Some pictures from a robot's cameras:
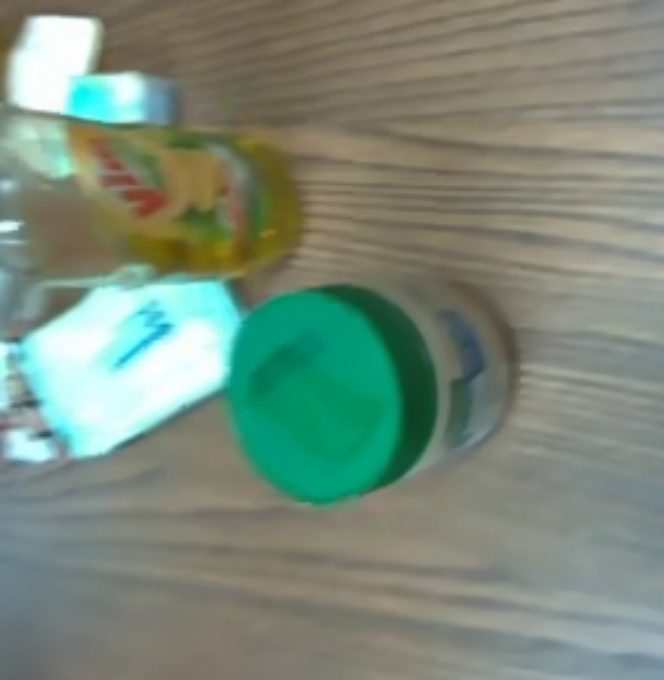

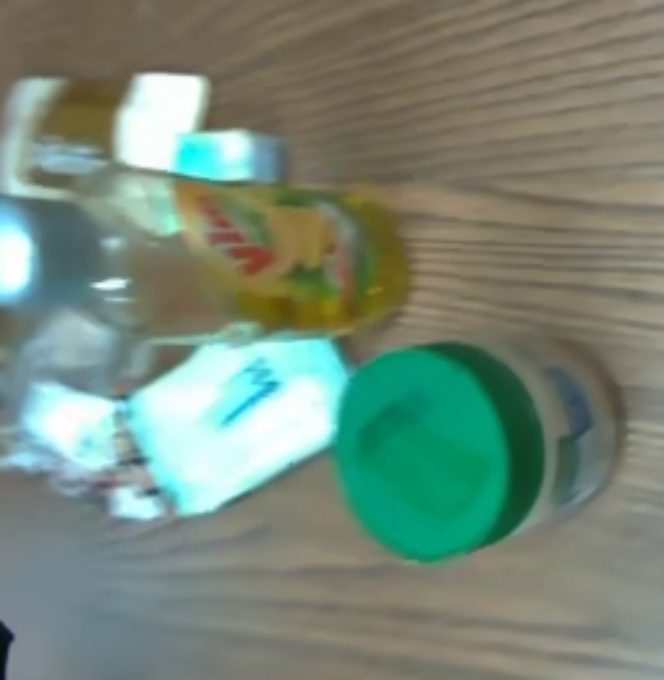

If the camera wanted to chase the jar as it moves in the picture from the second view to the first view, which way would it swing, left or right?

left

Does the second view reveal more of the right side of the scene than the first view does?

no

